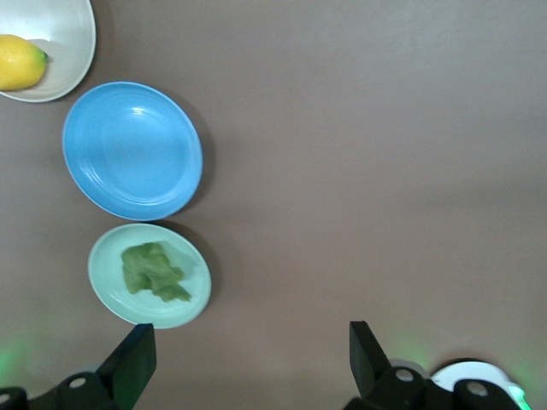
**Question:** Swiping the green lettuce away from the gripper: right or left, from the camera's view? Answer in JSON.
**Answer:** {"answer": "left"}

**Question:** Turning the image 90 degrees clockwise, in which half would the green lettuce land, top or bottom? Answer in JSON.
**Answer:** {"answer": "top"}

